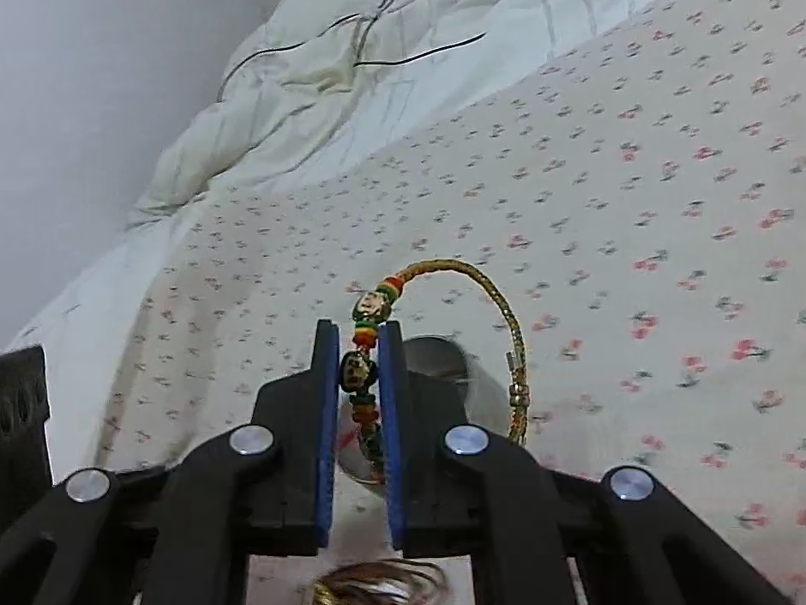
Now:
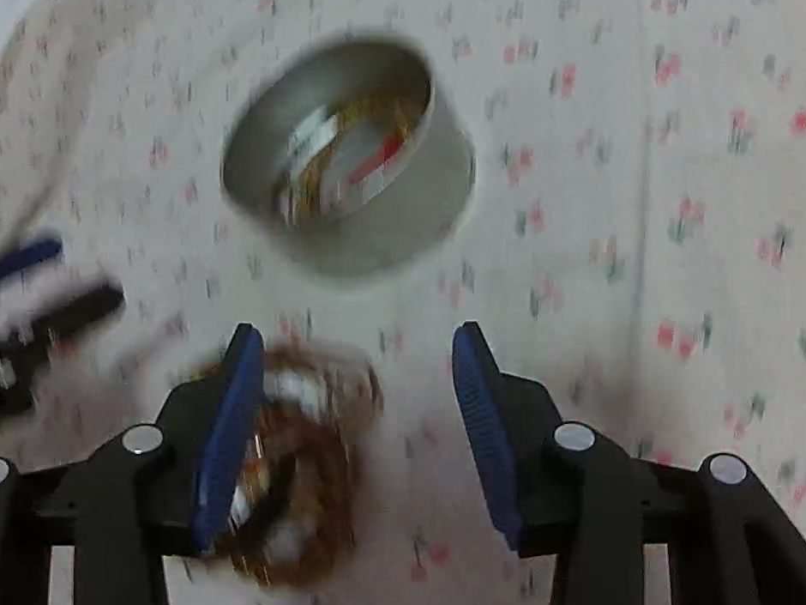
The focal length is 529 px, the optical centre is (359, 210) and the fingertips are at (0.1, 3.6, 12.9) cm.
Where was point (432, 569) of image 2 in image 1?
out of view
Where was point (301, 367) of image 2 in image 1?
[393, 576]
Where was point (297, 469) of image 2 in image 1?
out of view
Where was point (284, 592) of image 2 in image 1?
out of view
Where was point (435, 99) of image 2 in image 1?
[478, 381]
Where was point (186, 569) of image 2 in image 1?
out of view
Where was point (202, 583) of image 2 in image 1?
out of view
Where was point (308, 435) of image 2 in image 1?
out of view
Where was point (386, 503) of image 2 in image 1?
out of view
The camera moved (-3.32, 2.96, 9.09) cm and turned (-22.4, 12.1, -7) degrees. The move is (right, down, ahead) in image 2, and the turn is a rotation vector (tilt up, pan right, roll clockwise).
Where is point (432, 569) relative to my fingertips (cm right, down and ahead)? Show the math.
Same point in image 1: out of view, so can't triangulate
Depth ≈ 13.4 cm
Right of the camera ≈ 2.3 cm
Down from the camera ≈ 11.0 cm
From the fingertips = (right, down, depth) − fingertips = (2.3, 11.0, 13.4) − (0.1, 3.6, 12.9) = (2.2, 7.4, 0.5) cm
Would the fingertips close on that exact spot? no
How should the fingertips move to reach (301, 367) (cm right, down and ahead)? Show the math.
Same point in image 1: (393, 576)
Lens distortion: too large to triangulate
Depth ≈ 20.7 cm
Right of the camera ≈ -2.3 cm
Down from the camera ≈ 6.3 cm
From the fingertips = (right, down, depth) − fingertips = (-2.3, 6.3, 20.7) − (0.1, 3.6, 12.9) = (-2.4, 2.7, 7.8) cm
Would the fingertips close on that exact spot? no
